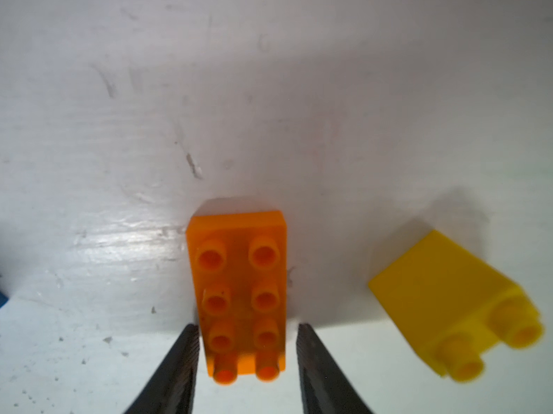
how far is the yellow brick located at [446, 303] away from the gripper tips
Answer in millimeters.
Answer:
68
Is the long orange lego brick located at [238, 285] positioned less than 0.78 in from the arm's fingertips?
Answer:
no
